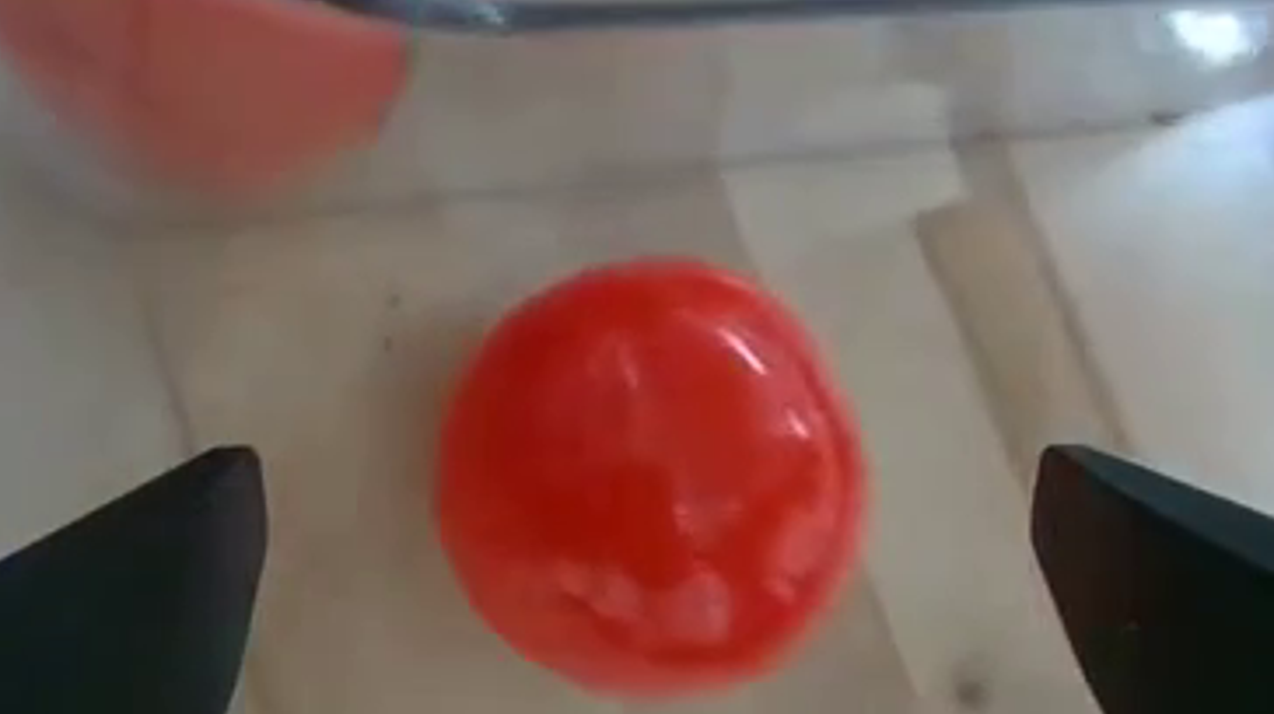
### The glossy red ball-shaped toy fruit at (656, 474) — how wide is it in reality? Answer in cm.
~5.1 cm

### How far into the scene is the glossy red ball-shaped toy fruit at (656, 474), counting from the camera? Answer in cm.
~13.0 cm

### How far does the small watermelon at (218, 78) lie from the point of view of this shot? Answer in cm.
~12.6 cm

